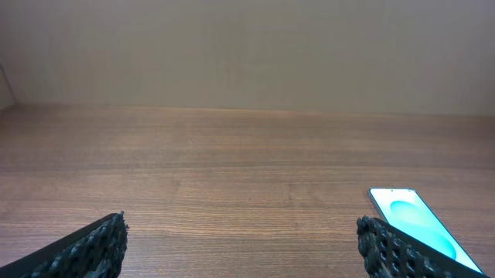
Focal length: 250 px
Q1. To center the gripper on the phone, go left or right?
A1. right

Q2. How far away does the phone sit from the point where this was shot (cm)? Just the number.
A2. 33.7

